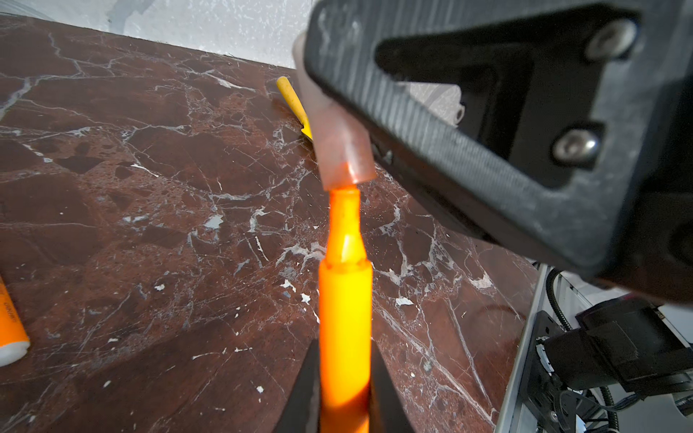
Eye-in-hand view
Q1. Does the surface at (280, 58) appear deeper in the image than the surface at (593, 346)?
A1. Yes

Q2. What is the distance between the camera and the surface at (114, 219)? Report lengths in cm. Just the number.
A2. 21.8

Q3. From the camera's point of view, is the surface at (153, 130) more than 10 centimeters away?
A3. Yes

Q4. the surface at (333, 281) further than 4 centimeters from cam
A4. Yes

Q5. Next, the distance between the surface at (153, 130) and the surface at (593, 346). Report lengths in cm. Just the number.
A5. 59.7

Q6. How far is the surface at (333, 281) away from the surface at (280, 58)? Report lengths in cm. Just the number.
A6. 69.5

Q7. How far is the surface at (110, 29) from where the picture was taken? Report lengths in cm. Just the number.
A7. 39.9

